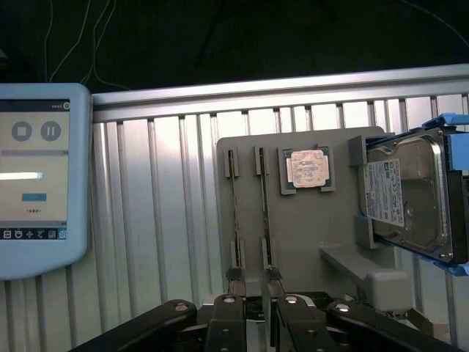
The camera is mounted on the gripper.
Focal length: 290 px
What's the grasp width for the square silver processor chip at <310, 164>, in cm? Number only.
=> 4.4
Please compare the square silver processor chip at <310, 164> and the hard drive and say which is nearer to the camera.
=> hard drive
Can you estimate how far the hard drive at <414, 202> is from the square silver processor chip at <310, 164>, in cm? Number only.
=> 12.4
